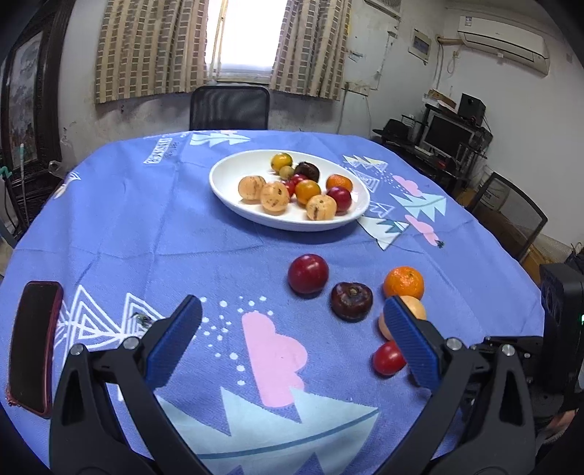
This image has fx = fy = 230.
Q: need distance pixel (368, 304) to pixel (308, 233)
Report lengths in m. Leave out the unit.
A: 0.13
Q: Looking at this photo, would you say pixel (193, 357) is nearer to the camera than pixel (239, 112)?
A: Yes
Q: does pixel (336, 175) sit further than 0.2m away from the lens
A: Yes
Q: Estimate the real-world distance between pixel (175, 299) and pixel (239, 112). Report lengths in m. Leave out the unit.
A: 1.12
Q: Which is at a greater distance from the camera, pixel (308, 233) or pixel (175, 299)?
A: pixel (308, 233)
Q: Measure pixel (336, 175) to pixel (167, 364), straight line. Report lengths in m. Leave out the unit.
A: 0.34
Q: From where this photo was taken, how far away is pixel (368, 304) (m)? Leave out the unit.
A: 0.20
